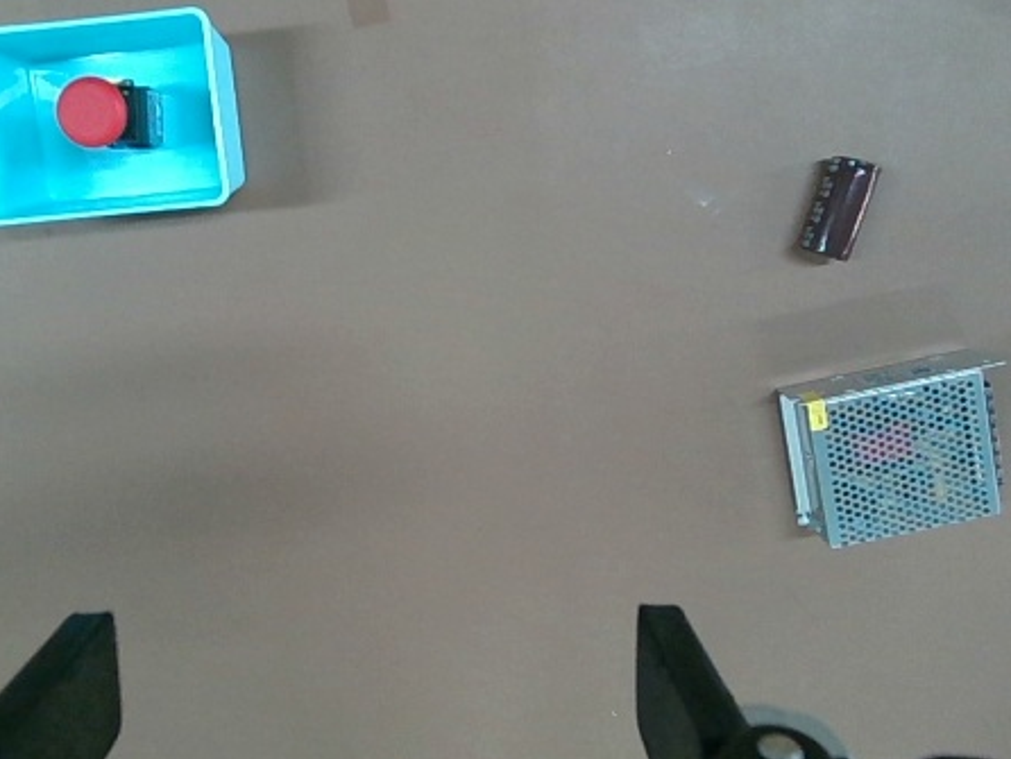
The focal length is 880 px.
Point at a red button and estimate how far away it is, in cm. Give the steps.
Location: (91, 105)
Opposite edges: (57, 112), (128, 112)
Size in the image = 128 - 57 = 71 px
Physical size ~ 3.9 cm
Distance = focal length * physical size / size in the image = 880 * 3.9 / 71 = 48.3 cm
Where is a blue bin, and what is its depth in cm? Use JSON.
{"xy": [35, 175], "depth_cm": 54.8}
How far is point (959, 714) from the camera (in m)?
0.61
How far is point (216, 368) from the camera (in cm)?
57.9
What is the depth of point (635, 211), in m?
0.56
